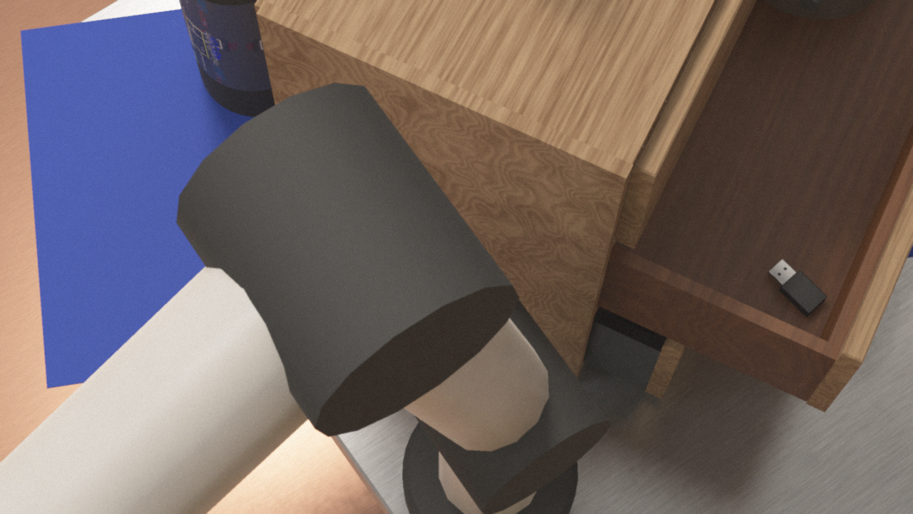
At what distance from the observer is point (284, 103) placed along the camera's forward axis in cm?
55.7

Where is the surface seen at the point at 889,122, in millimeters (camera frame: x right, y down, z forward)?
(275, -85, 1035)

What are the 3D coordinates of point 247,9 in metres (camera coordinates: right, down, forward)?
(-0.131, -0.156, 1.027)

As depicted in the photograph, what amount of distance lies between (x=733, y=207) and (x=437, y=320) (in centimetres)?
50.6

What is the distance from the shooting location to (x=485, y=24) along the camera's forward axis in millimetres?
818

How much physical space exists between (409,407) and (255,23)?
411mm

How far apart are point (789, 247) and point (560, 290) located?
153 millimetres

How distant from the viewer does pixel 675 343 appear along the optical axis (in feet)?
3.26

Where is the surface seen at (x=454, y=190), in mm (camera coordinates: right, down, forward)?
(-1, -37, 899)

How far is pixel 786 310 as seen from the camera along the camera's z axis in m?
0.99

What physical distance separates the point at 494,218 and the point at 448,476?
0.17m

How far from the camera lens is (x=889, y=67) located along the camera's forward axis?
104.9 centimetres

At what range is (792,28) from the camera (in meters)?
1.06

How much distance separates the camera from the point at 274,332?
550 mm

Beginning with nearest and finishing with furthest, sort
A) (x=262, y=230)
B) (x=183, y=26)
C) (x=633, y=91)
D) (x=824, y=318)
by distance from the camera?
1. (x=262, y=230)
2. (x=633, y=91)
3. (x=824, y=318)
4. (x=183, y=26)

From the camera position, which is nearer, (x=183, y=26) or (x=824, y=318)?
(x=824, y=318)

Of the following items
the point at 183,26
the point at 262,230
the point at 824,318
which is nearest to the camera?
the point at 262,230

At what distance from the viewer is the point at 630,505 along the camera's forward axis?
41.86 inches

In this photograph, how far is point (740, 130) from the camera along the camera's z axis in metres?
1.03

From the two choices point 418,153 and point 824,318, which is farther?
point 824,318

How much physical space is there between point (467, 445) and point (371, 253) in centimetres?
31.7

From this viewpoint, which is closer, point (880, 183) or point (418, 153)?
point (418, 153)

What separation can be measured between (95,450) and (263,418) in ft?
0.20
